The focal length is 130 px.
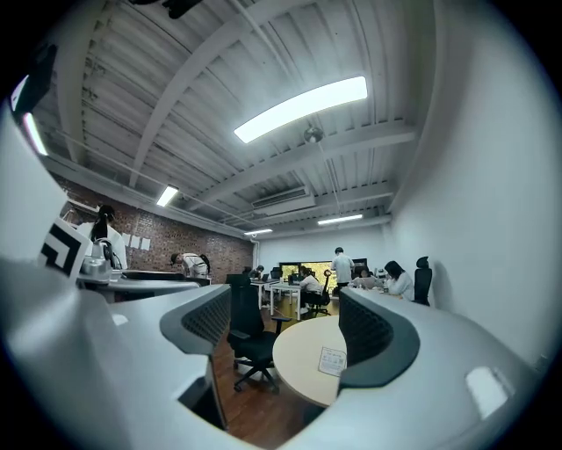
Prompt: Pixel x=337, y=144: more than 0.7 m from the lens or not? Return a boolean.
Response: true

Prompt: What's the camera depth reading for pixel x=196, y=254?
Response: around 3.73 m

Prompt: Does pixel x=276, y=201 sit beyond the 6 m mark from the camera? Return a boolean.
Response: false

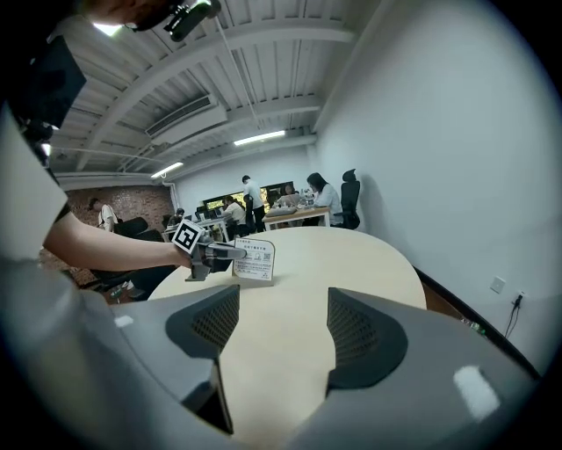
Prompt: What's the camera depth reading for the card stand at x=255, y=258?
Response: around 0.35 m

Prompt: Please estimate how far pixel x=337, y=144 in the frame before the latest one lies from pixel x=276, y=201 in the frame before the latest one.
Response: around 1.68 m

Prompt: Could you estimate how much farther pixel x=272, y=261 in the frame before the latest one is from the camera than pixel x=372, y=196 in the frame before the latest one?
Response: around 2.79 m

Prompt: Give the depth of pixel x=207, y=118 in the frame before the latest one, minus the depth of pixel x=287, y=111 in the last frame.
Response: -0.81 m

